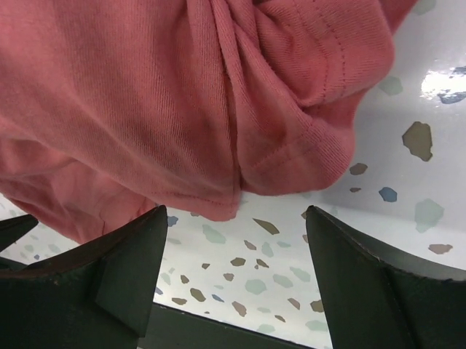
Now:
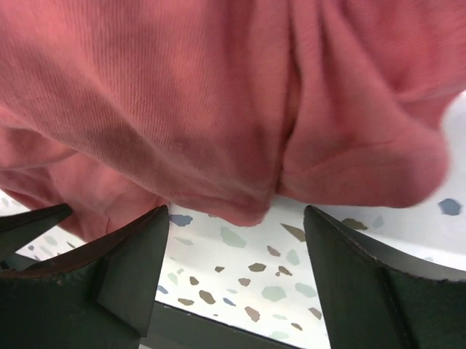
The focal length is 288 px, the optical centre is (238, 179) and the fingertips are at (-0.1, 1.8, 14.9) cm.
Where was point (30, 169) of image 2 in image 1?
[34, 179]
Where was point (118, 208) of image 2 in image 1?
[111, 211]
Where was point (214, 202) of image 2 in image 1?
[190, 200]
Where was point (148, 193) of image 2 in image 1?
[135, 195]
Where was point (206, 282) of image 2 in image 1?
[195, 279]
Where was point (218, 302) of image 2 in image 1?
[208, 299]
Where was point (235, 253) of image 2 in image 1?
[217, 249]
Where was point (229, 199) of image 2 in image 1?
[201, 196]
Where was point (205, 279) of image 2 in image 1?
[194, 277]
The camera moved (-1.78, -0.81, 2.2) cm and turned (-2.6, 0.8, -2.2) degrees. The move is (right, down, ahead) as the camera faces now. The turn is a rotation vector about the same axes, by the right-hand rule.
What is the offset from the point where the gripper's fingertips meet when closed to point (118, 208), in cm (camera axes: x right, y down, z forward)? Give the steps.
Same point in image 1: (111, 211)
Lens distortion: small
Corrected for the turn = (111, 211) rotated by (2.6, -0.8, 2.2) degrees = (106, 193)
Shift in y = 193 - 208 = -15 px
Pixels from centre = 193 - 179 = 14 px
Depth = (focal length * move down - pixels from centre * move ahead) / shift = (288 * (-0.81) - 14 * 2.2) / (-15) = (-233.28 - 30.8) / (-15) = -264.08 / (-15) = 17.6 cm
Right of the camera = (x - centre x) * depth / focal length = (118 - 238) * 17.6 / 288 = -7.3 cm
Down from the camera = (y - centre y) * depth / focal length = (208 - 179) * 17.6 / 288 = 1.8 cm
Offset = (right, down, depth) - fingertips = (-7.3, 1.8, 17.6) - (-0.1, 1.8, 14.9) = (-7.2, 0.0, 2.7) cm
Between the fingers? no
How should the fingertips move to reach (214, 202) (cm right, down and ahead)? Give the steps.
Same point in image 1: (190, 200)
Lens distortion: small
Corrected for the turn = (190, 200) rotated by (2.6, -0.8, 2.2) degrees = (185, 185)
Shift in x = 185 - 214 = -29 px
Pixels from centre = 185 - 238 = -53 px
Depth = (focal length * move right - pixels from centre * move ahead) / shift = (288 * (-1.78) - (-53) * 2.2) / (-29) = (-512.64 - (-116.6)) / (-29) = -396.04 / (-29) = 13.7 cm
Right of the camera = (x - centre x) * depth / focal length = (214 - 238) * 13.7 / 288 = -1.1 cm
Down from the camera = (y - centre y) * depth / focal length = (202 - 179) * 13.7 / 288 = 1.1 cm
Offset = (right, down, depth) - fingertips = (-1.1, 1.1, 13.7) - (-0.1, 1.8, 14.9) = (-1.0, -0.7, -1.2) cm
Between the fingers? maybe
